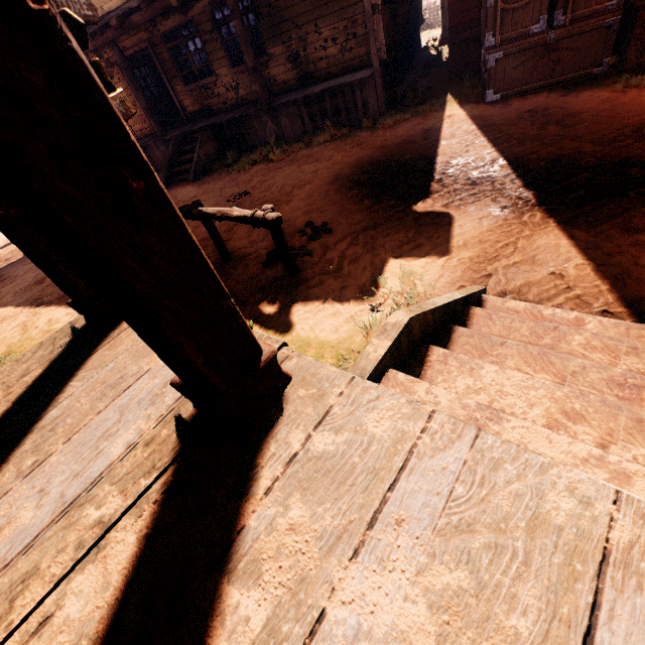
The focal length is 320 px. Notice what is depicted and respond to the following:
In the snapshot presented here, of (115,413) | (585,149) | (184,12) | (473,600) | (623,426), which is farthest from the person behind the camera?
(184,12)

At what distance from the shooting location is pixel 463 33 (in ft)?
26.2

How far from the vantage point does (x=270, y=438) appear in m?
1.32

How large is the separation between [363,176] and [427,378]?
200 inches

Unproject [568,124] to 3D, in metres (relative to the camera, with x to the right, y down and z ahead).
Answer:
(3.80, -3.05, 4.97)

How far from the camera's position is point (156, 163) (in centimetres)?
1113

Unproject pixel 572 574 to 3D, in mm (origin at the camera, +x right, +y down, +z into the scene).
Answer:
(615, 620, 792)

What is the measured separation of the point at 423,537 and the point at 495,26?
8505mm

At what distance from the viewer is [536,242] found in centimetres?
323

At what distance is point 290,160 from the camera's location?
7973 mm

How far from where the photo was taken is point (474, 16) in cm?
780

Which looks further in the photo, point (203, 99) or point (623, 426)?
point (203, 99)

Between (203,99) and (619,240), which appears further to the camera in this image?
(203,99)

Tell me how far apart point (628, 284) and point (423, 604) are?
9.74 ft

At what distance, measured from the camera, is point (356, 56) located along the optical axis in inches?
352

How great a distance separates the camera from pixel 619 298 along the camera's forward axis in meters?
2.50

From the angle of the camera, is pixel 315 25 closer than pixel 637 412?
No

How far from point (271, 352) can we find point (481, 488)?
90 cm

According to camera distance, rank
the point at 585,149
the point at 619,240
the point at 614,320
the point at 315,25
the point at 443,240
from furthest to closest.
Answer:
1. the point at 315,25
2. the point at 585,149
3. the point at 443,240
4. the point at 619,240
5. the point at 614,320

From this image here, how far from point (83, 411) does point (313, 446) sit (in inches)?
54.3

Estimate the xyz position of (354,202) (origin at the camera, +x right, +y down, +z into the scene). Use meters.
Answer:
(0.51, -1.92, 5.14)

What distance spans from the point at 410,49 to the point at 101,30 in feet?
35.9

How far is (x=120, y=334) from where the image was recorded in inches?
88.0
